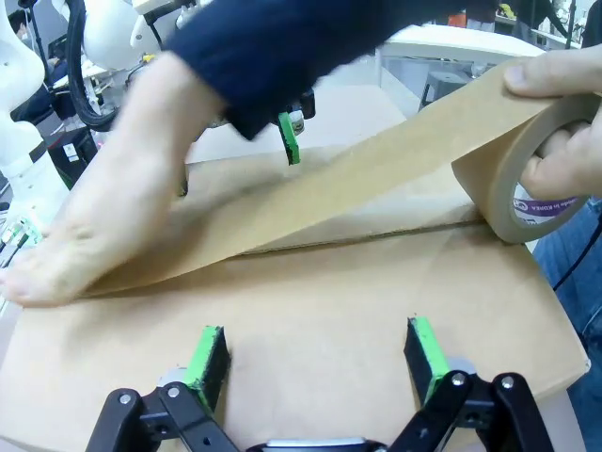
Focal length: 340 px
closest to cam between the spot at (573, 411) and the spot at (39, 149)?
the spot at (573, 411)

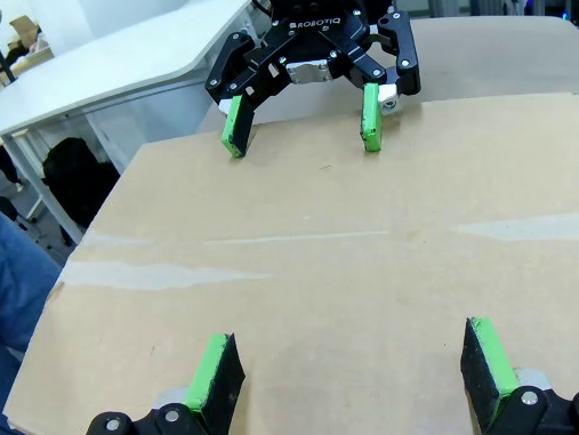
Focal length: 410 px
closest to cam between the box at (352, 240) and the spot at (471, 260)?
the spot at (471, 260)

